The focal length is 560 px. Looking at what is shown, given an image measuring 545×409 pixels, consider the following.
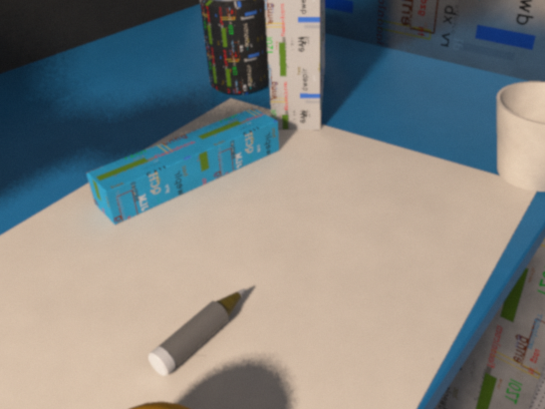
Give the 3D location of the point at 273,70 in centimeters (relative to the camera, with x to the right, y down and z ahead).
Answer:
(0.1, -14.4, 59.6)

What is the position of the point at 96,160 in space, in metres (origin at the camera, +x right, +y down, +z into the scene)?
(-0.190, -0.048, 0.608)

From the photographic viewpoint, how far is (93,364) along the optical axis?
38.6 cm

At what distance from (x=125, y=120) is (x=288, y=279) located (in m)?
0.346

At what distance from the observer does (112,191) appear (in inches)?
19.32

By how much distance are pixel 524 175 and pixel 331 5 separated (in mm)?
472

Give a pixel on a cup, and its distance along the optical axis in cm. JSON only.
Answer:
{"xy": [539, 144], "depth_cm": 48.1}

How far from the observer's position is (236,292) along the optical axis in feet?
1.364

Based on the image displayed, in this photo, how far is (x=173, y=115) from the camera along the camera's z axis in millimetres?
685

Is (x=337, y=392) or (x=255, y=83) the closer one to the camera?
(x=337, y=392)

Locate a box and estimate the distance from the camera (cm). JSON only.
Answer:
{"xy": [181, 164], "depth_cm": 52.6}

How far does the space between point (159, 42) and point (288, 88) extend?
37.3 centimetres

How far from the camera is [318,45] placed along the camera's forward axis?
1.884 ft

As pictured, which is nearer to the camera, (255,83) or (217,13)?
(217,13)

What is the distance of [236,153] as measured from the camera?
0.563 metres

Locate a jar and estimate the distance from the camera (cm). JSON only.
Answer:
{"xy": [235, 33], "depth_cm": 66.8}

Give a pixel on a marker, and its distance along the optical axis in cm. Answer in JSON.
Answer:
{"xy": [192, 334], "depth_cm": 38.0}

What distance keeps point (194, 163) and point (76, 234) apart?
12.4 cm

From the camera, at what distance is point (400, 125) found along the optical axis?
0.638m

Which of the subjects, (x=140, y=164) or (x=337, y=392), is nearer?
(x=337, y=392)

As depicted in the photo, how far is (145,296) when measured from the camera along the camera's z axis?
0.435m
